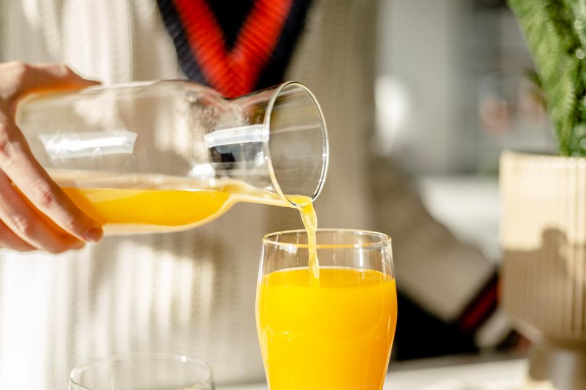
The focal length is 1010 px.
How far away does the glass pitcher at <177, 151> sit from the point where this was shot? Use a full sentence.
The range from the camera to the glass pitcher at <177, 151> is 655 mm.
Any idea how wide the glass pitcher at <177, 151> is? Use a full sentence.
The true width of the glass pitcher at <177, 151> is 98 mm.
